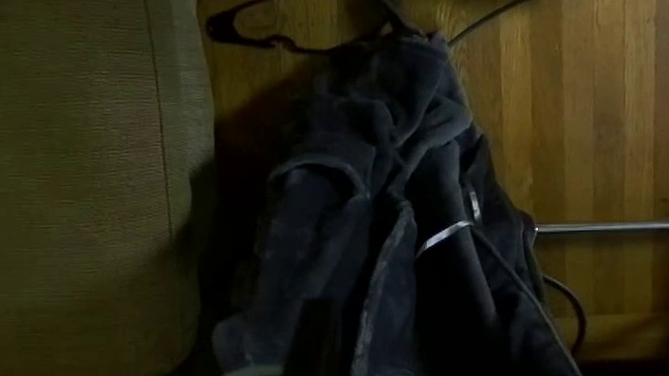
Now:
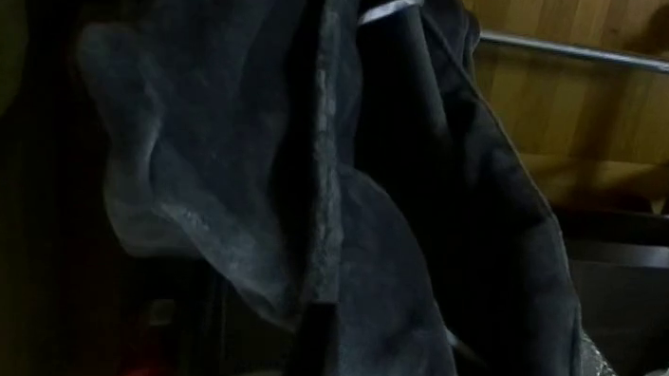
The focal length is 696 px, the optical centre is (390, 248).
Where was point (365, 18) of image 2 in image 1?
[424, 247]
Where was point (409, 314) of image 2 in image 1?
out of view
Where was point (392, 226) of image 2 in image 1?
out of view
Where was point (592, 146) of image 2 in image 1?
out of view
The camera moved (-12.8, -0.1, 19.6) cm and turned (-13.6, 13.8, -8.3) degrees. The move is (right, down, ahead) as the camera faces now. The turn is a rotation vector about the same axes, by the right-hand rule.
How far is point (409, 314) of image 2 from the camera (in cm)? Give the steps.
Same point in image 1: out of view, so can't triangulate
Depth ≈ 31.8 cm
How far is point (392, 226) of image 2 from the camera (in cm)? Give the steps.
Same point in image 1: out of view, so can't triangulate
Depth ≈ 36.7 cm
